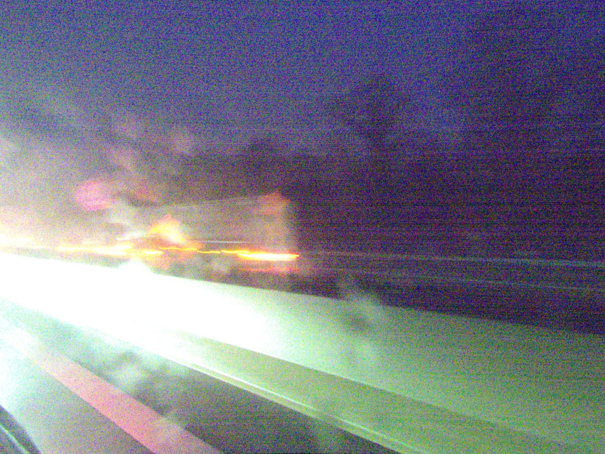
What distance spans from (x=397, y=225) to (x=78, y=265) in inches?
1407

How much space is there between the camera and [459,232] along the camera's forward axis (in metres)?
35.1

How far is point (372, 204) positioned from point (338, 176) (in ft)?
23.0

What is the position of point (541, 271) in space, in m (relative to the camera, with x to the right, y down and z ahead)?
(15.60, 2.84, 24.83)

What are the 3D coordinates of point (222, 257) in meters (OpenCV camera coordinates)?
(-5.11, 1.87, 24.01)

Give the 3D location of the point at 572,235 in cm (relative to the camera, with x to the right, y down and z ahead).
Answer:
(2086, 60, 2935)

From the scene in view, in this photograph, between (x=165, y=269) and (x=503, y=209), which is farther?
(x=503, y=209)

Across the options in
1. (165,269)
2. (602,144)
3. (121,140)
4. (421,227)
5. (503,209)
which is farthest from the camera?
(421,227)

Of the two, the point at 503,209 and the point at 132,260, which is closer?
the point at 132,260

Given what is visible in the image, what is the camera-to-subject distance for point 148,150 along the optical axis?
6.73 ft

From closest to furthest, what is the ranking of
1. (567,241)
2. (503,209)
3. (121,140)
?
(121,140) < (567,241) < (503,209)

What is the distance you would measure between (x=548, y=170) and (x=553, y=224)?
5209 mm

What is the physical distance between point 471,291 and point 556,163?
1309 inches

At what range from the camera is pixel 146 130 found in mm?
1657

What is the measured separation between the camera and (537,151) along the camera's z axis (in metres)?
29.0

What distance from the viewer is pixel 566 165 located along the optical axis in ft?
99.1

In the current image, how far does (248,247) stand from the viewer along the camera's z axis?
22.0 m

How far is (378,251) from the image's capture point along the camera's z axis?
122 feet

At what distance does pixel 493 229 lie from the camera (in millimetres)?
33788

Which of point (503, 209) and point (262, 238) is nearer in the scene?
point (262, 238)

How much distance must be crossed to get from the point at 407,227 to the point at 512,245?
33.8ft

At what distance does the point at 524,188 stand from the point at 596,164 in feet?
57.9

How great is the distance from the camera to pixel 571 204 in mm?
31094
